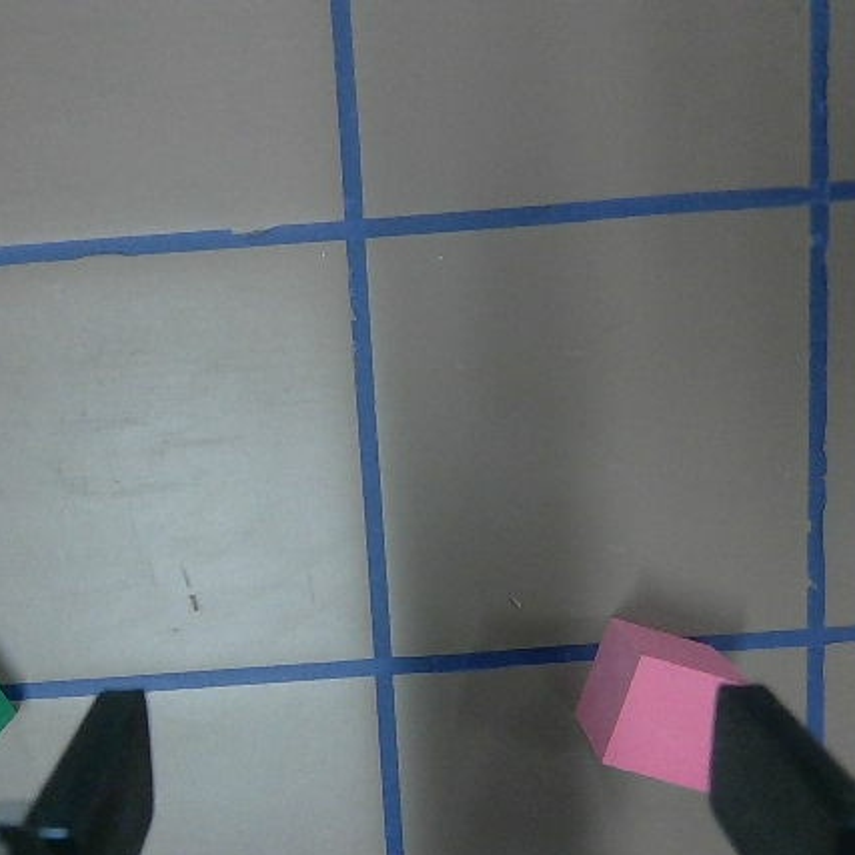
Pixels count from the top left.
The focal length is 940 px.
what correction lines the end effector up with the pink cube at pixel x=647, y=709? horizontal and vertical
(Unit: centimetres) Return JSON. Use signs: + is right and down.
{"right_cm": 12.1, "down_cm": 13.4}
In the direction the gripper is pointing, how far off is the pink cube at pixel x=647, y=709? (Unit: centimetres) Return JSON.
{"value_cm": 27.9}
